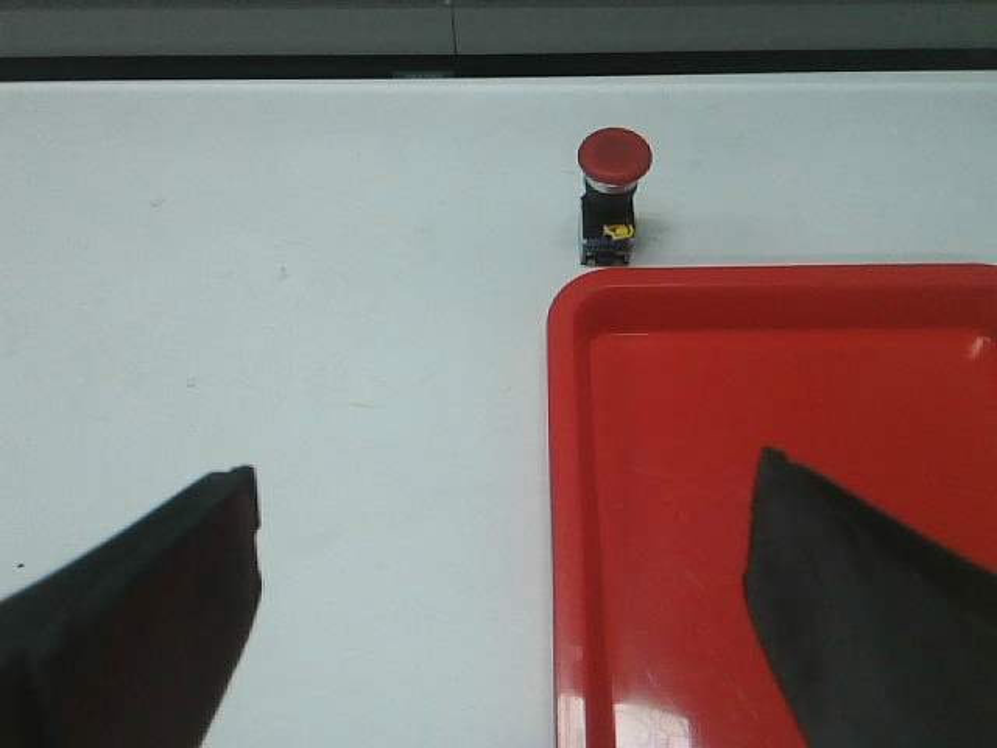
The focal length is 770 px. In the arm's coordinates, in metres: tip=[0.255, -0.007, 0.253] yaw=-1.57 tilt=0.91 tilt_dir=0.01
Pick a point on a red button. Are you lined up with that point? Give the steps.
Red button: pixel (614, 155)
Where the gripper would land if it went straight down: (476, 728)
Offset right in the image ≈ 0.061 m
Offset up in the image ≈ 0.257 m
Image right, in the arm's axes = (cos(yaw), sin(yaw)) = (cos(-1.57), sin(-1.57)) = (0.001, -1.000)
Image up, in the arm's axes = (-sin(yaw), cos(yaw)) = (1.000, 0.001)
Move = offset right × image right + offset up × image up = 0.061 × (0.001, -1.000) + 0.257 × (1.000, 0.001) = (0.257, -0.061) m
Goal = tip + move = (0.255, -0.007) + (0.257, -0.061) = (0.512, -0.068) m
Length of the move = √(0.257² + (-0.061)²) = 0.264 m
Lined up (within 0.02 m)? 0.264 ≥ 0.02, so no
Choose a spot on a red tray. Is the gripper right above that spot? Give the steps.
Red tray: pixel (860, 370)
Where the gripper would land if it went straight down: (476, 728)
Offset right in the image ≈ 0.195 m
Offset up in the image ≈ 0.172 m
Image right, in the arm's axes = (cos(yaw), sin(yaw)) = (cos(-1.57), sin(-1.57)) = (0.001, -1.000)
Image up, in the arm's axes = (-sin(yaw), cos(yaw)) = (1.000, 0.001)
Move = offset right × image right + offset up × image up = 0.195 × (0.001, -1.000) + 0.172 × (1.000, 0.001) = (0.172, -0.195) m
Goal = tip + move = (0.255, -0.007) + (0.172, -0.195) = (0.427, -0.202) m
Length of the move = √(0.172² + (-0.195)²) = 0.260 m
Lined up (within 0.02 m)? 0.260 ≥ 0.02, so no
